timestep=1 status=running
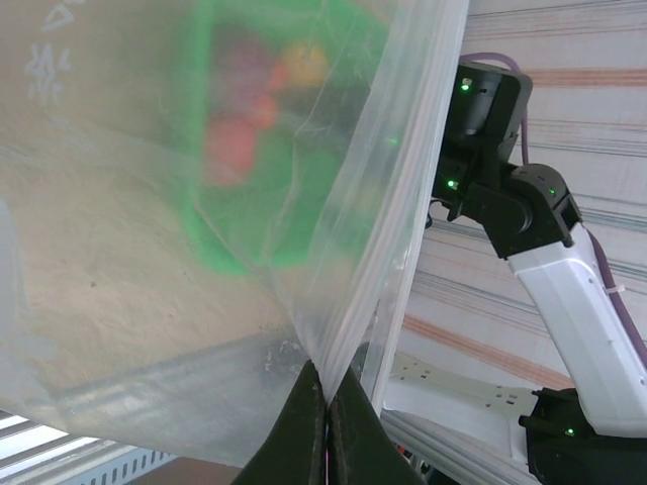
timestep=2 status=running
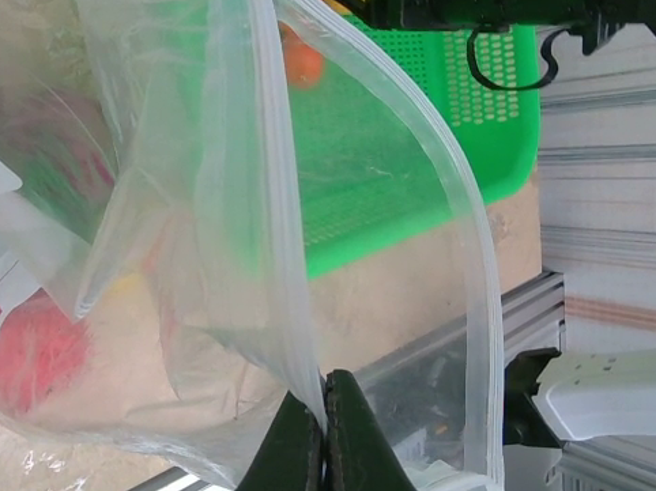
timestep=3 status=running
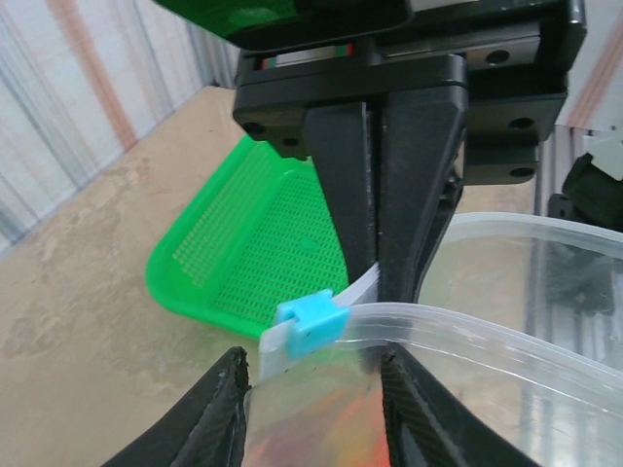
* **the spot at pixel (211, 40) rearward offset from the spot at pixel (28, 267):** 320 millimetres
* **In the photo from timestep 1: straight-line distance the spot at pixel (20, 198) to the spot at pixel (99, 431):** 211 millimetres
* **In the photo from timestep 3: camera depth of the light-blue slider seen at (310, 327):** 77 millimetres
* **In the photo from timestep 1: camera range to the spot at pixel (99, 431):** 346 millimetres
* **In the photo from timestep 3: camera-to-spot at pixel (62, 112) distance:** 621 millimetres
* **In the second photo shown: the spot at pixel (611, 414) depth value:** 455 millimetres
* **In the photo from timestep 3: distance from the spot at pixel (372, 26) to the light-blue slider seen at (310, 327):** 82 millimetres
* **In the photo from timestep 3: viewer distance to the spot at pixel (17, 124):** 562 millimetres
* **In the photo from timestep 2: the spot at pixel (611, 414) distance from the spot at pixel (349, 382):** 449 millimetres
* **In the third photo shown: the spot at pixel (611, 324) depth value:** 431 millimetres
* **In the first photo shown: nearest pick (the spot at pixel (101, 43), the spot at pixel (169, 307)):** the spot at pixel (101, 43)
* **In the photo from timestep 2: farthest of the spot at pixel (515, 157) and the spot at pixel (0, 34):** the spot at pixel (515, 157)
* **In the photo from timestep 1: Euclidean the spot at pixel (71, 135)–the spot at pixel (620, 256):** 768 millimetres
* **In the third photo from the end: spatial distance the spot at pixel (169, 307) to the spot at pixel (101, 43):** 220 millimetres
